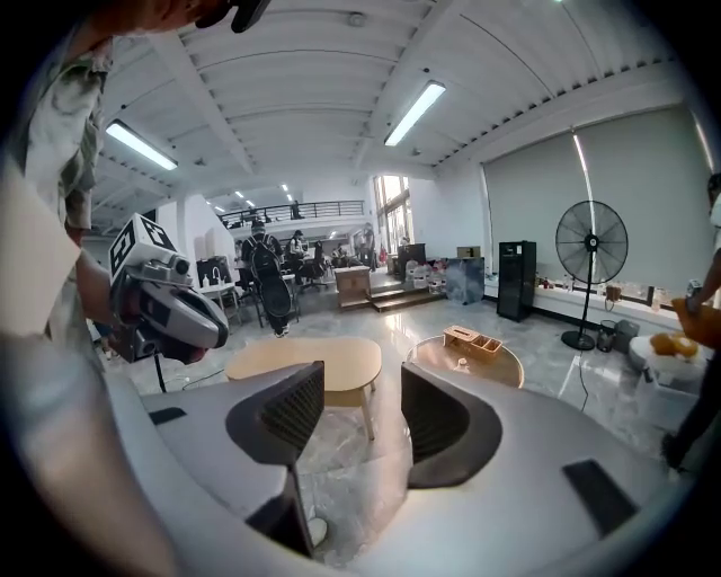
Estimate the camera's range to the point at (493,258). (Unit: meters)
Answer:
2.914
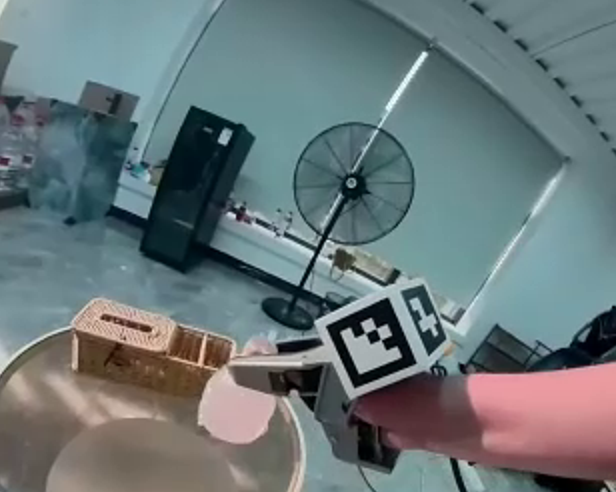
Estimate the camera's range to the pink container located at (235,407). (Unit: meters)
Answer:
0.286
